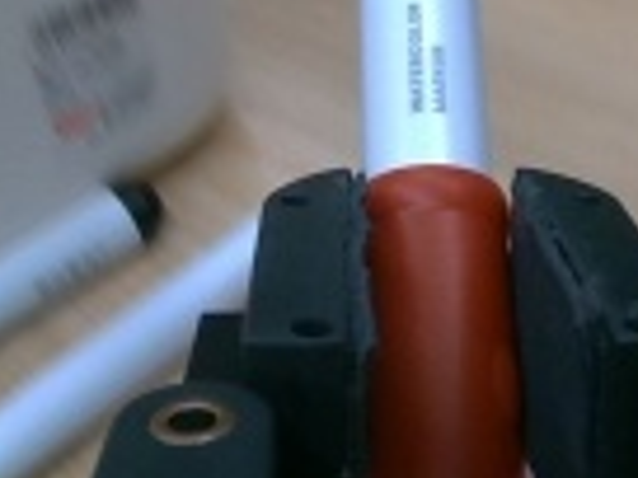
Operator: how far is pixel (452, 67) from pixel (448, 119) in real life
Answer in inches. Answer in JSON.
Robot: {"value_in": 0.3}
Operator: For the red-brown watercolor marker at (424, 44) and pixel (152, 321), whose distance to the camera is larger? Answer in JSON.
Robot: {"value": "pixel (152, 321)"}
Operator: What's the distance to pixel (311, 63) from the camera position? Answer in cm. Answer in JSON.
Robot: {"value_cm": 28.4}
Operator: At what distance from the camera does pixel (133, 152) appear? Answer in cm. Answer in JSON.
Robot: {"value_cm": 23.6}
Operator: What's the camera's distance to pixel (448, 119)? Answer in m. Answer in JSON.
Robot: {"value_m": 0.101}
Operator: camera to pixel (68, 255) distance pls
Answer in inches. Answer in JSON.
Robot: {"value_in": 9.0}
